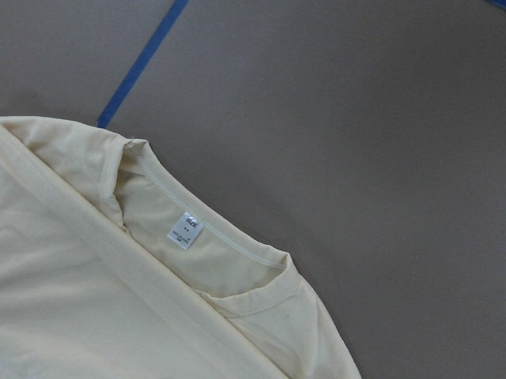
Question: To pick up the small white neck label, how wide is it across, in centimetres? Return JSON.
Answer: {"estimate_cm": 2.0}

